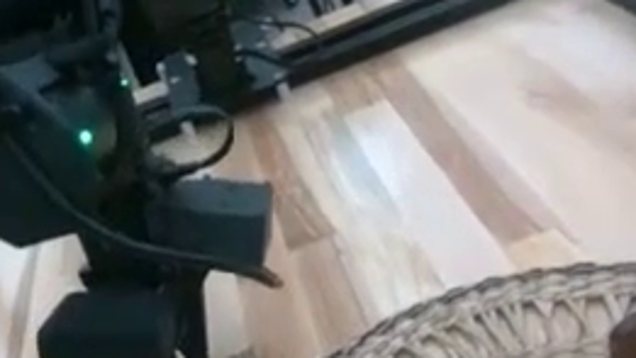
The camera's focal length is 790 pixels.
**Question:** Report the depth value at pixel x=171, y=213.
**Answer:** That's 420 millimeters.

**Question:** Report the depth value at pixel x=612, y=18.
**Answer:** That's 755 millimeters.

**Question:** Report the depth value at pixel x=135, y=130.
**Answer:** That's 402 millimeters.

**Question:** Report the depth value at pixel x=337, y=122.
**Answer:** That's 746 millimeters.

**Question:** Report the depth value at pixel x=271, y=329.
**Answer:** That's 518 millimeters.

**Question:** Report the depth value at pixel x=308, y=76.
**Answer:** That's 848 millimeters.

